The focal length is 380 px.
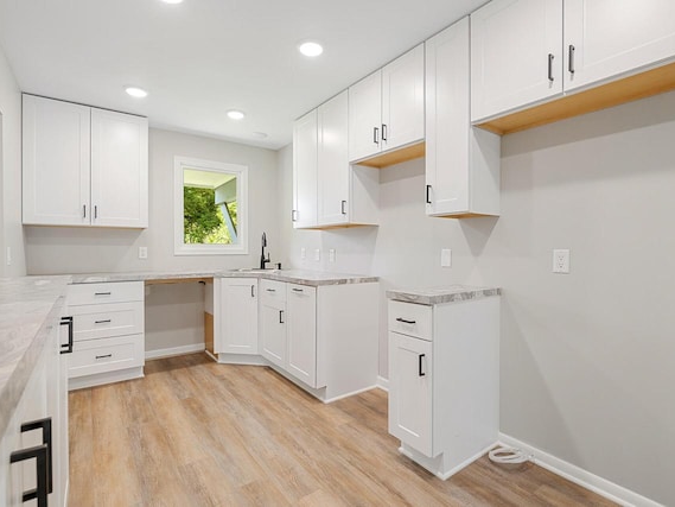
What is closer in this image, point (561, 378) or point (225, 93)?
point (561, 378)

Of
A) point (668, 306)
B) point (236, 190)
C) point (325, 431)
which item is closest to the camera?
point (668, 306)

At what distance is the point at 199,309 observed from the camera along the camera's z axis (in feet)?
13.9

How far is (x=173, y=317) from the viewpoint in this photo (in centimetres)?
410

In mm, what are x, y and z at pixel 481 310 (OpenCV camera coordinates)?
(809, 321, 2118)

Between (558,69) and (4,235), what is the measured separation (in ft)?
11.0

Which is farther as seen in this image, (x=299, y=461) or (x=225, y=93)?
(x=225, y=93)

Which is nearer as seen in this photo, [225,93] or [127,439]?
[127,439]

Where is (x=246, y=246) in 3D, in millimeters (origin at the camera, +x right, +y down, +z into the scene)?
(-1115, -87, 4592)

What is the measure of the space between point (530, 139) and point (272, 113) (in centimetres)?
234

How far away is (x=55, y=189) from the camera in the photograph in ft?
10.5

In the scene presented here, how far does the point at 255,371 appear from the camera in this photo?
349 cm

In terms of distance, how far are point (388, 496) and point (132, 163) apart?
137 inches

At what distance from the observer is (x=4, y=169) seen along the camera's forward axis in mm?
2482

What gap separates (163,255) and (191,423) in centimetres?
213

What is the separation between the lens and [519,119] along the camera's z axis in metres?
1.99

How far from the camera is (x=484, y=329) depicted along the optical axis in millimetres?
2147

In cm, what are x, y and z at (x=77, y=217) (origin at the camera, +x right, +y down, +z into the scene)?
(-228, -31, 331)

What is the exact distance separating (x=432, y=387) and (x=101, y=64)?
3021mm

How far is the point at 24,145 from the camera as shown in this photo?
120 inches

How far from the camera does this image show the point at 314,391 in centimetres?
291

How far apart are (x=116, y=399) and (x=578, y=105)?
3534 mm

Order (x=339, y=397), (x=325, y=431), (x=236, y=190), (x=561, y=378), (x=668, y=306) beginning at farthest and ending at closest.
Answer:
(x=236, y=190) → (x=339, y=397) → (x=325, y=431) → (x=561, y=378) → (x=668, y=306)
